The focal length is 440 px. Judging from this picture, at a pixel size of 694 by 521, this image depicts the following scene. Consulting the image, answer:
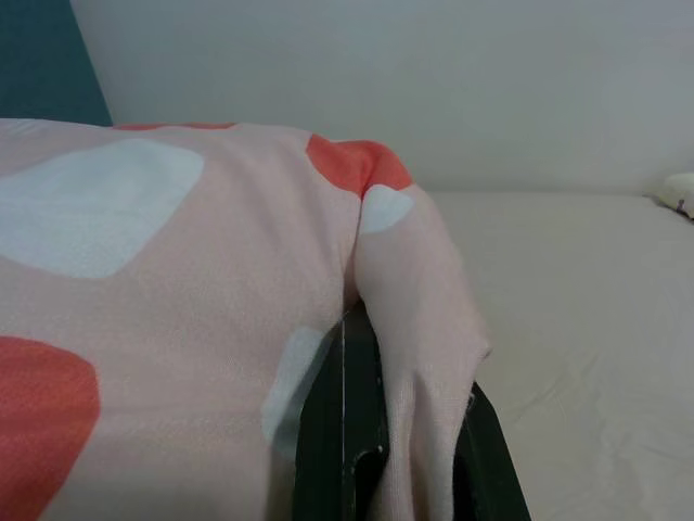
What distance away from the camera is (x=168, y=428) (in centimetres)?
7.1

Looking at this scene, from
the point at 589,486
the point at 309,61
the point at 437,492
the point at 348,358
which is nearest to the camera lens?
the point at 437,492

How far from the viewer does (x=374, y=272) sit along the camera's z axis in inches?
3.89

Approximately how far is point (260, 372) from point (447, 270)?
4.4 cm

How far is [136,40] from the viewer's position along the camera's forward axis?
0.782 metres

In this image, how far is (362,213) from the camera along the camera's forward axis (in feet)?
0.379

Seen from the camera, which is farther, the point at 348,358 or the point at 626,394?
the point at 626,394

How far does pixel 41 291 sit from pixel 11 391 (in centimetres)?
1.7

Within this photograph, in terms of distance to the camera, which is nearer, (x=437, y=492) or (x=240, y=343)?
(x=437, y=492)

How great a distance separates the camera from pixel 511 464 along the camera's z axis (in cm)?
6.2

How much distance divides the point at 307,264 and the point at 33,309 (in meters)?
0.053

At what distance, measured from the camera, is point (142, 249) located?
0.281 ft

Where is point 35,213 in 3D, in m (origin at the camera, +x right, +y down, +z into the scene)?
(-0.061, -0.008, 0.085)

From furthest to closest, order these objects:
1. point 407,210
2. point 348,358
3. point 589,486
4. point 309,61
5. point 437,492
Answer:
1. point 309,61
2. point 589,486
3. point 407,210
4. point 348,358
5. point 437,492

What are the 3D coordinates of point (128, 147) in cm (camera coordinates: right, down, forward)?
(-5.6, -2.7, 11.0)

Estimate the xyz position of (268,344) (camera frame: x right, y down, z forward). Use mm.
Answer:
(-16, 18, 88)

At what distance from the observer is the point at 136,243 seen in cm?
8.6

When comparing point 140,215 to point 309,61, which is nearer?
point 140,215

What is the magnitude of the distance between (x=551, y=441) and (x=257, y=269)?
39.8cm

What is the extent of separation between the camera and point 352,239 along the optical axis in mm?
111

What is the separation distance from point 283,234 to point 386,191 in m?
0.032

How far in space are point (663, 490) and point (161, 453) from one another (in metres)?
0.439

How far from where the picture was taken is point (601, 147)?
0.859 m
